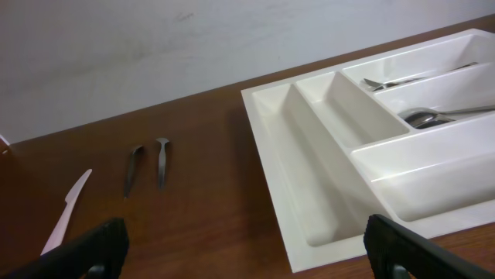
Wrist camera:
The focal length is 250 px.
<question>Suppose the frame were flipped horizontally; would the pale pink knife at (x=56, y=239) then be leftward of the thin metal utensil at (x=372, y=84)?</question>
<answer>no</answer>
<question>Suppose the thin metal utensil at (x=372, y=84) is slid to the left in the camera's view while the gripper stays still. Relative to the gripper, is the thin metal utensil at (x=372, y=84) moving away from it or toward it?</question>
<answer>toward it</answer>
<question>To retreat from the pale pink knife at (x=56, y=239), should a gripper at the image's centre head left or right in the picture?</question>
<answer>right</answer>
